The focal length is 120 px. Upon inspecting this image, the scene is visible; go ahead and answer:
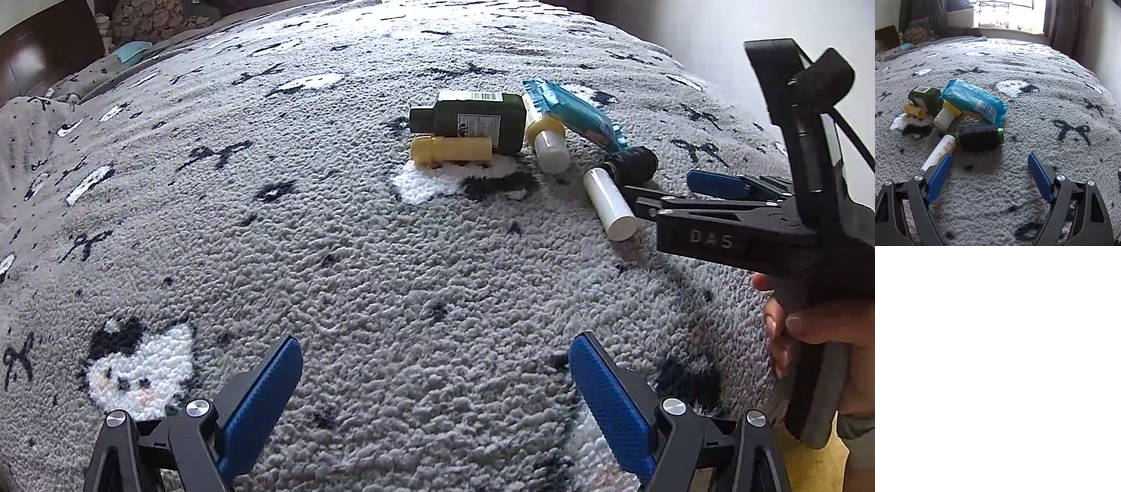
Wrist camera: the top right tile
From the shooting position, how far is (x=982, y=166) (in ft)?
0.391

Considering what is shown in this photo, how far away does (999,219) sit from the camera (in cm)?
8.0

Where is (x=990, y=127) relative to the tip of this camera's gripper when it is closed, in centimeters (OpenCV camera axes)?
(0.0, -3.3, 0.2)

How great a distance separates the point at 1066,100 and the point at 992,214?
257 mm

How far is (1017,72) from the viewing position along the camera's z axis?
0.965 feet

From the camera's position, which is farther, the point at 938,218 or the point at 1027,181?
the point at 1027,181

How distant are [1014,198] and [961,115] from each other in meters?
0.134

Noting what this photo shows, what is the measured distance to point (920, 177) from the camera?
0.216 feet

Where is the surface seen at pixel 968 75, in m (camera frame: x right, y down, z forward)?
(-0.074, -0.123, 0.273)

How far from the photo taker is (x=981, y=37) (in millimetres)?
798

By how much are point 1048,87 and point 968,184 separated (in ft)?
0.853

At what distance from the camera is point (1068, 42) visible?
103.2cm

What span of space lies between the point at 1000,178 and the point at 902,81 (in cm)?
40.6

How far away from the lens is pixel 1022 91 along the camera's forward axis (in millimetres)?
229

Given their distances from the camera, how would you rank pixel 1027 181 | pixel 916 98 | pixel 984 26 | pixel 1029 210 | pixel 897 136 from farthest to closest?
1. pixel 984 26
2. pixel 916 98
3. pixel 897 136
4. pixel 1027 181
5. pixel 1029 210

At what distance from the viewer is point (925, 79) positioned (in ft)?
0.863

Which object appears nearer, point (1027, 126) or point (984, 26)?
point (1027, 126)

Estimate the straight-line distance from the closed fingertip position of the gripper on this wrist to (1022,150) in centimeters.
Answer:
3.9

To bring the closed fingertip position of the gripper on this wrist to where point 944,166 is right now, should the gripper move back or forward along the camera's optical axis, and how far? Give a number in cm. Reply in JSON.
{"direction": "back", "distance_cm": 3.5}

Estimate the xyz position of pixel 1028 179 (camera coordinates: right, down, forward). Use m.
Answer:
(0.033, 0.059, 0.110)

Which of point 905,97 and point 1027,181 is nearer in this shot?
point 1027,181

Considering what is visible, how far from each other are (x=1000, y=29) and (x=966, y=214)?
169.5 cm

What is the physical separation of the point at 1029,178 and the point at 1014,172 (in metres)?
0.018

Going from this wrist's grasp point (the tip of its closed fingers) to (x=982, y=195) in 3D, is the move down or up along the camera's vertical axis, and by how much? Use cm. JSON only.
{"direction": "down", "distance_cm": 3.2}

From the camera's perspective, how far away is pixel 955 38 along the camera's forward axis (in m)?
1.036

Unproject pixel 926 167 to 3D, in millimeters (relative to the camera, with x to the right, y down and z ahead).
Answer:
(-73, 46, 97)

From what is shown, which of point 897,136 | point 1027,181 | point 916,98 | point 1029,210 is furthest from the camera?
point 916,98
